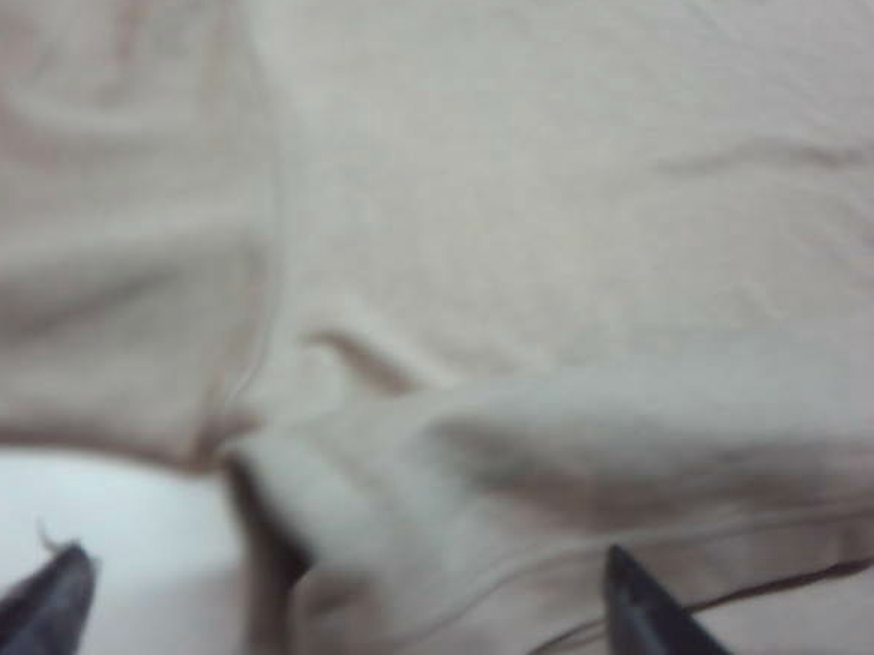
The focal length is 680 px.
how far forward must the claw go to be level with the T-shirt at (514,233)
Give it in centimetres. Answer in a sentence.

For the fingertips to be even with the T-shirt at (514,233), the arm must advance 15.1 cm.

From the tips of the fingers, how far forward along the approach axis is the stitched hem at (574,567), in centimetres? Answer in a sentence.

The gripper's remaining advance to be level with the stitched hem at (574,567) is 5.6 cm.

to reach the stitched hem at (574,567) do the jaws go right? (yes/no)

Yes.

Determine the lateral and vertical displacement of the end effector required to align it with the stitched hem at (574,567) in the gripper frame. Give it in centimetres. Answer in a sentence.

Aligning the claw with the stitched hem at (574,567) in gripper coordinates takes 5.2 cm right and 6.7 cm down.

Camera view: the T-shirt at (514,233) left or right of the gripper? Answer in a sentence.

Horizontally, the T-shirt at (514,233) is offset from the gripper to the right.

